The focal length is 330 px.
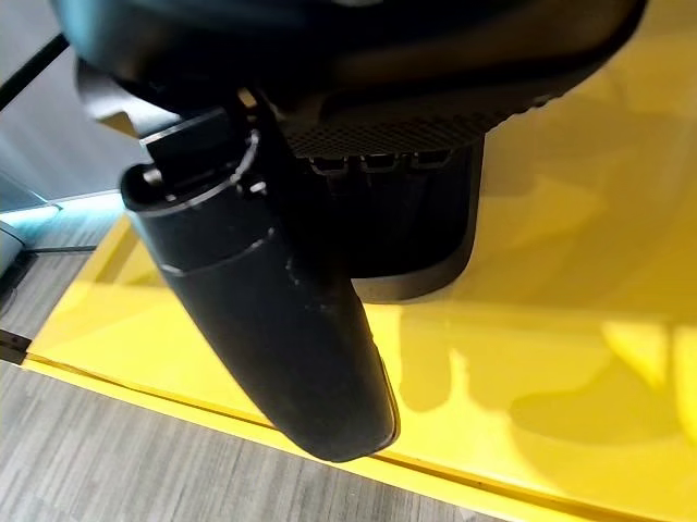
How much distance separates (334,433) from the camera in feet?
0.292

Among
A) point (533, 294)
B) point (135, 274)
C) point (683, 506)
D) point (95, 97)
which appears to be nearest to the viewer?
point (95, 97)

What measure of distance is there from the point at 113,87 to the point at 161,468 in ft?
3.483

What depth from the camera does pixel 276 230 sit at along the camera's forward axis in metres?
0.065

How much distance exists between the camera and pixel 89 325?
0.344m

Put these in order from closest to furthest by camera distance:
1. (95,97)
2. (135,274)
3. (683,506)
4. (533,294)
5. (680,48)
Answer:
(95,97) → (683,506) → (533,294) → (680,48) → (135,274)

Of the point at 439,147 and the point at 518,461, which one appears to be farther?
the point at 518,461

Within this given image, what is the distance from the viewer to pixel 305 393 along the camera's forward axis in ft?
0.267

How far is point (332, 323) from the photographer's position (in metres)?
0.079

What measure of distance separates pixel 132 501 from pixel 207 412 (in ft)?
2.936

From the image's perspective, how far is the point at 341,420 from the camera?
0.284ft

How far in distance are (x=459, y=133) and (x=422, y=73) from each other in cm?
1.8

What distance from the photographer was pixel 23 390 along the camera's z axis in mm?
1220

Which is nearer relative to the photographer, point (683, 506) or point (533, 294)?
point (683, 506)

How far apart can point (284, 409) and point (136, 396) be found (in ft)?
0.824

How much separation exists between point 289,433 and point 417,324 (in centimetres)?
14.1

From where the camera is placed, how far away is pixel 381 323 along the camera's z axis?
8.88 inches

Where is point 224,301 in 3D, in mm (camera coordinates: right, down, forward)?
(-25, 6, 66)

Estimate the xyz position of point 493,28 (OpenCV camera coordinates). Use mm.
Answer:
(18, -31, 41)

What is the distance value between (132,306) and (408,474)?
31.1 cm

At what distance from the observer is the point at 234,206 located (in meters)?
0.060

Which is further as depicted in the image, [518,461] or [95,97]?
[518,461]

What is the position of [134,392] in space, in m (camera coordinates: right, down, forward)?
(-0.177, 0.100, 0.271)
